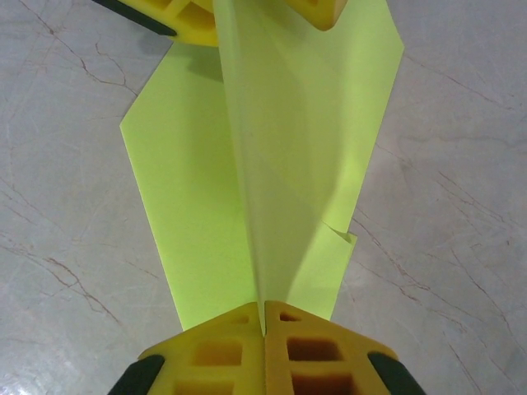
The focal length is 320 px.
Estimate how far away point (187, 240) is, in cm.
11.3
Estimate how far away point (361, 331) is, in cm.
10.9
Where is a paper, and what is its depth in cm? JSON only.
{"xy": [262, 238], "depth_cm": 11.2}
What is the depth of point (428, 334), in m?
0.111
